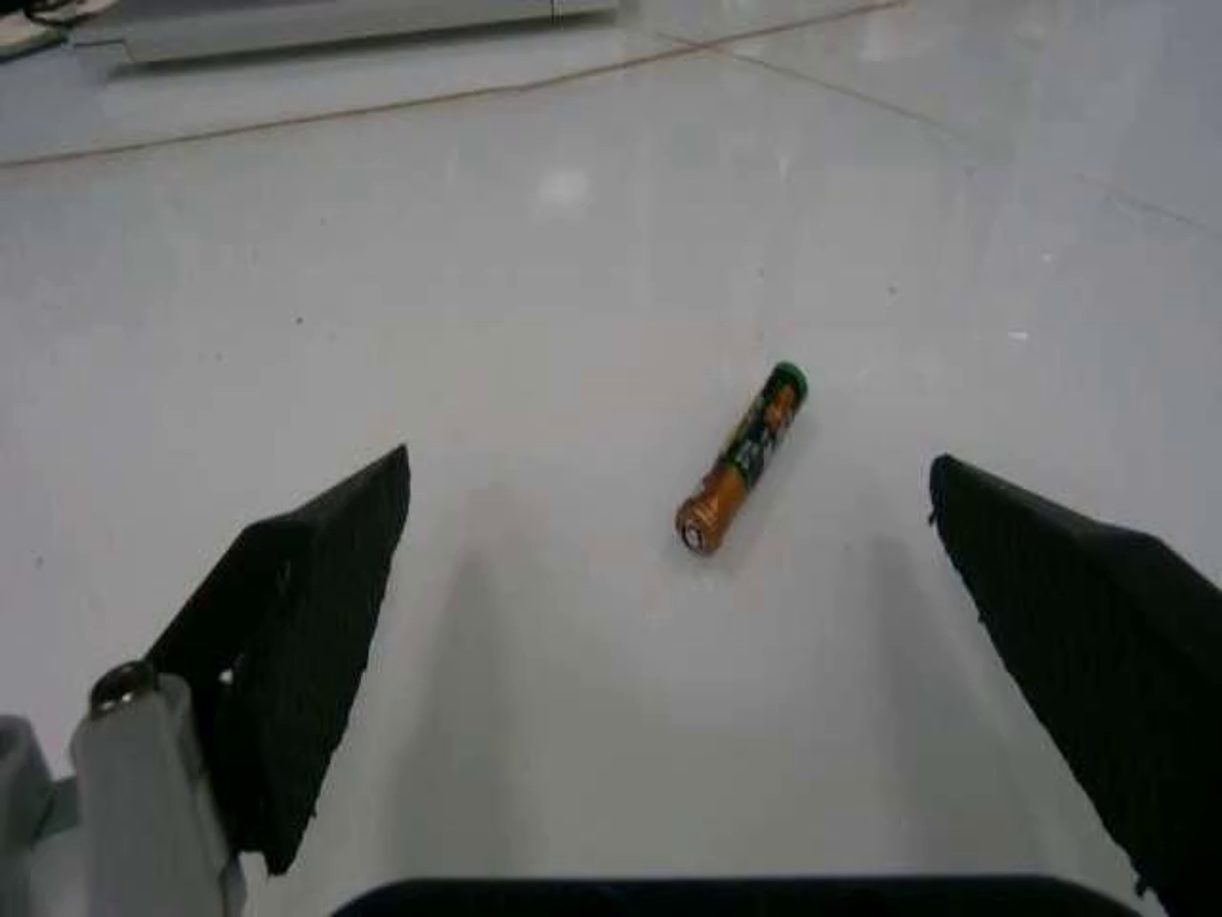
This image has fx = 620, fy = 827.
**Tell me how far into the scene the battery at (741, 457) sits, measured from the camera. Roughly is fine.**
Roughly 13 centimetres

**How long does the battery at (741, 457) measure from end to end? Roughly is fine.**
Roughly 4 centimetres

